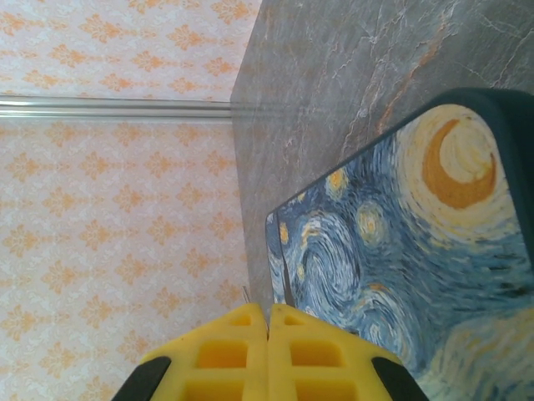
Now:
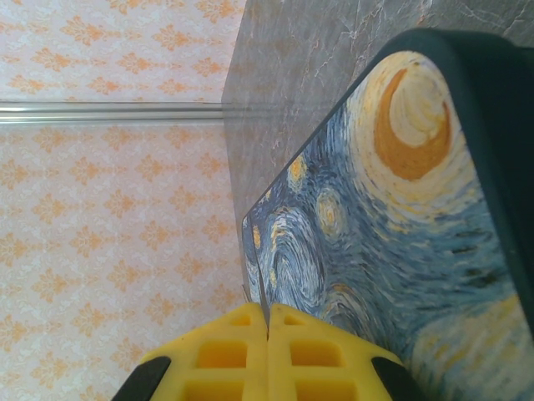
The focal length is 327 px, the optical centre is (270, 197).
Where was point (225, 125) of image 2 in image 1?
[234, 124]
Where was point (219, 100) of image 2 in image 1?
[227, 99]
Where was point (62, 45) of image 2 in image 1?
[79, 42]
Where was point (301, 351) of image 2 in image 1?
on the gripper
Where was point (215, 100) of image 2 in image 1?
[224, 99]
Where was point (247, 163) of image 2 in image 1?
[257, 161]
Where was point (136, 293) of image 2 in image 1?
[143, 287]
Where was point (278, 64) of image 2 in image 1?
[293, 66]
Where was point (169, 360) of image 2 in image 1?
on the gripper
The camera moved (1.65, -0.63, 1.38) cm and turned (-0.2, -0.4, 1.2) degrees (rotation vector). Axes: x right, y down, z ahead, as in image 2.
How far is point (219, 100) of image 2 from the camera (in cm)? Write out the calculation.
Same point in image 1: (227, 99)
Lens distortion: small
Corrected for the turn = (227, 99) rotated by (0.2, 0.4, -1.2) degrees = (227, 99)
Parallax in x = 227 - 219 = 8 px, too small to triangulate
Estimated depth: about 71.4 cm
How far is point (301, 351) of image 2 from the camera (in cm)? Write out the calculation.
Same point in image 1: it moves with the camera, so can't triangulate
Estimated depth: about 7.2 cm
